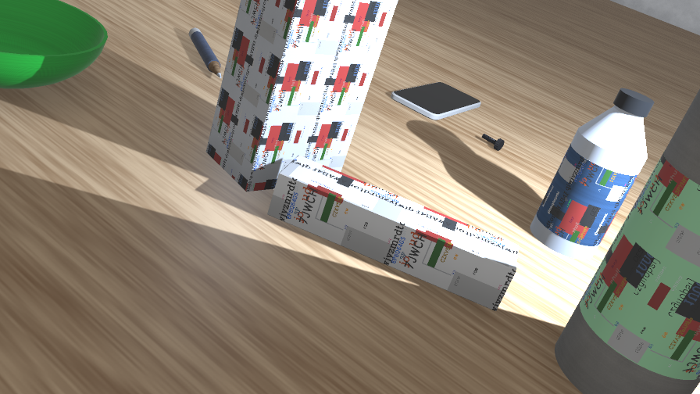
Prompt: More than 100 centimetres between the camera and the box at (394, 231)? Answer yes or no.
Response: No

Prompt: More than 27 centimetres between the camera and the bottle at (594, 178)? Answer yes or no.
Response: Yes

Prompt: More than 40 centimetres between the camera and the phone at (435, 100)? Answer yes or no.
Response: Yes

Prompt: More than 50 centimetres between the camera and the bolt at (497, 144)? Answer yes or no.
Response: Yes

Prompt: More than 100 centimetres between the camera and the spot at pixel (96, 105)? Answer yes or no.
Response: No

Prompt: More than 90 centimetres between the camera and the spot at pixel (480, 183)? Answer yes or no.
Response: No

Prompt: Compute the depth of the spot at pixel (294, 164) in camera coordinates. Don't use digits.
Response: Fifty-two centimetres

